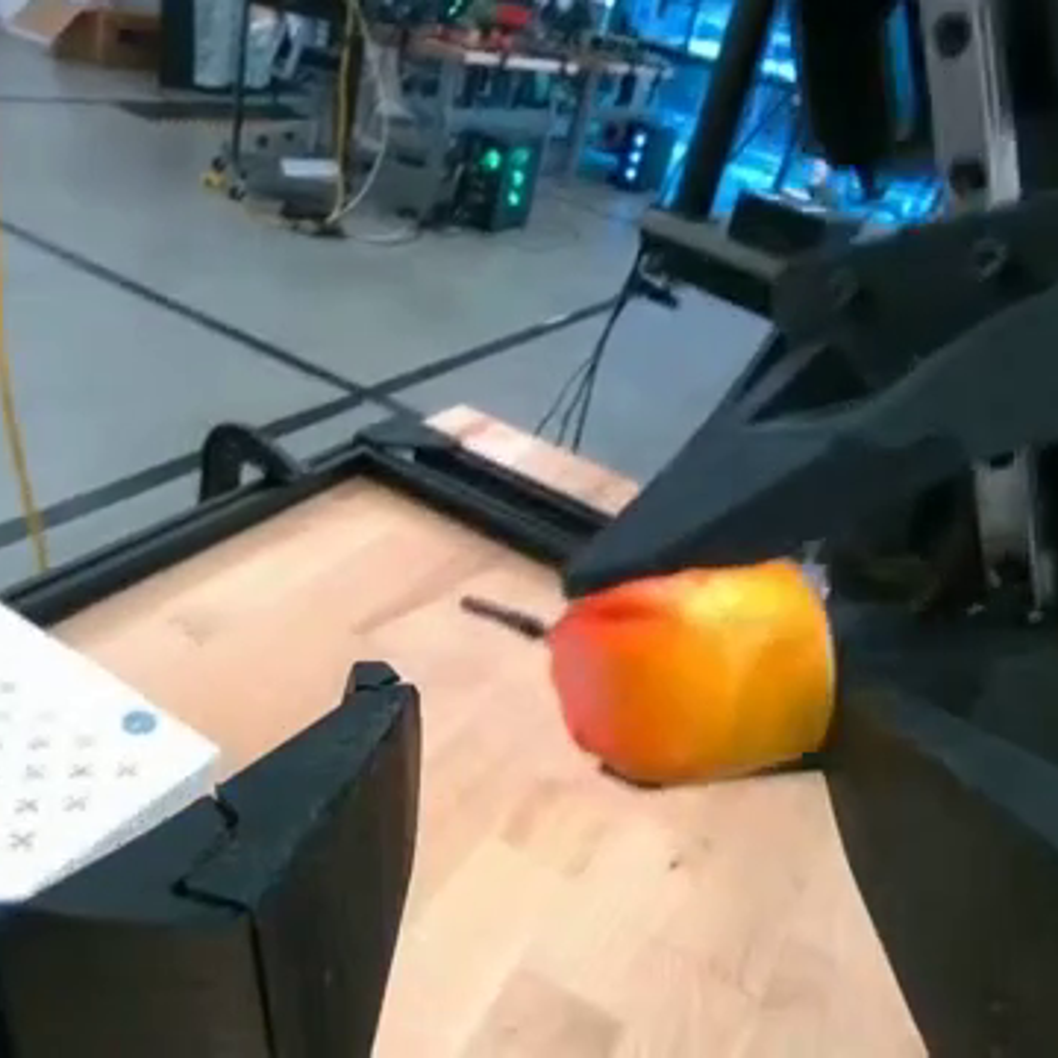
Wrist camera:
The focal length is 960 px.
The depth of the small rounded orange-and-yellow toy fruit is 9.8 centimeters.
The small rounded orange-and-yellow toy fruit has a width of 2.2 centimeters.
The overall length of the small rounded orange-and-yellow toy fruit works out to 3.1 centimeters.
